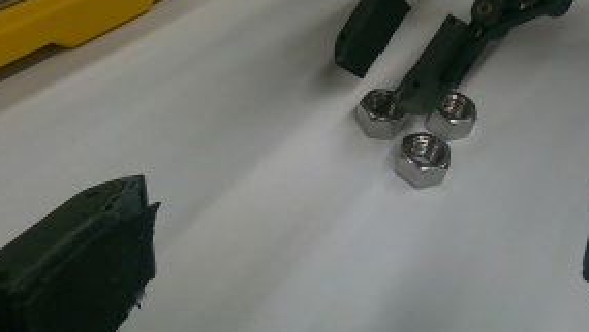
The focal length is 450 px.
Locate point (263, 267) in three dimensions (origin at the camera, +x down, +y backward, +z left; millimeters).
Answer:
(37, -167, 11)

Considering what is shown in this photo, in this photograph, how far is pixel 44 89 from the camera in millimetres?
222

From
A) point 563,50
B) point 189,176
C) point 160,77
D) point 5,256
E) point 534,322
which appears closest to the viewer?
point 5,256

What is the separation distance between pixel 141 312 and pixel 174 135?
0.266ft

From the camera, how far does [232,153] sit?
0.20 meters

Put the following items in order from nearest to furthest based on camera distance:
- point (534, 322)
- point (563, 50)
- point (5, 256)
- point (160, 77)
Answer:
point (5, 256) < point (534, 322) < point (160, 77) < point (563, 50)

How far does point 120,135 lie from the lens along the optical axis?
206mm

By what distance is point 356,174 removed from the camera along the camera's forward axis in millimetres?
195

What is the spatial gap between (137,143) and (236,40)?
85mm

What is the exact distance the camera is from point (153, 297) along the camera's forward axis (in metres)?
0.16

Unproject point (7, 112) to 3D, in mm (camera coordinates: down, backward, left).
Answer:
(-24, -212, 129)

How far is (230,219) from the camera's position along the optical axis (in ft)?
0.59

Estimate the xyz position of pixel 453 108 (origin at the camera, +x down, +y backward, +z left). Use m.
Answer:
(-0.027, -0.203, -0.074)

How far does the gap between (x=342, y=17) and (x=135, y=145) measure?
0.468 ft

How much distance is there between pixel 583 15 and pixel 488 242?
20.0cm

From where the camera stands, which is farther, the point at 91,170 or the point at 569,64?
the point at 569,64

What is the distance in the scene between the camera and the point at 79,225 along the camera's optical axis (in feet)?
0.24

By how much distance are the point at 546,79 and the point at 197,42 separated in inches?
7.61

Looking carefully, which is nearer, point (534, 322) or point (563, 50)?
point (534, 322)

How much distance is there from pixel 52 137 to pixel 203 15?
0.359 ft

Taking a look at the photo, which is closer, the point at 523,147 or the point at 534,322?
the point at 534,322

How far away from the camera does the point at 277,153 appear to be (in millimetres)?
201

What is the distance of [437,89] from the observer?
0.18 meters
